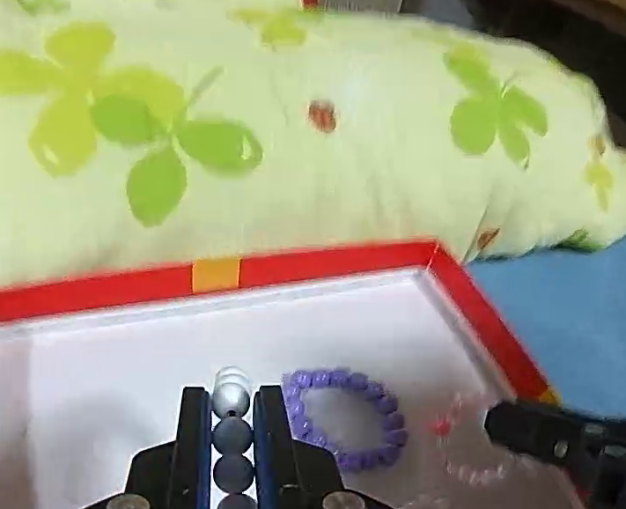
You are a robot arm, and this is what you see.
- Check which of the spot at pixel <519, 505> and the spot at pixel <223, 97> is farther from the camera.
- the spot at pixel <223, 97>
- Please estimate how far the spot at pixel <159, 21> lies from the spot at pixel <306, 170>. Use mm.
- 130 millimetres
- How distant is the spot at pixel <223, 97> from the spot at pixel <519, 505>? Use mm.
- 258 millimetres
- Where along the depth axis is the spot at pixel <312, 331>, counting from the camera? Use mm.
- 281 millimetres
- Answer this for the image: the spot at pixel <581, 90> closer to the camera than the spot at pixel <175, 454>?
- nope
- Calculate the distance from the spot at pixel <175, 454> to the spot at pixel <312, 331>. Use mm.
- 194 millimetres
- Tell me the distance from the camera to the spot at pixel <306, 170>. Use mm.
- 296 millimetres
- The spot at pixel <159, 21> is how far from the camera? Use mm.
- 298 millimetres
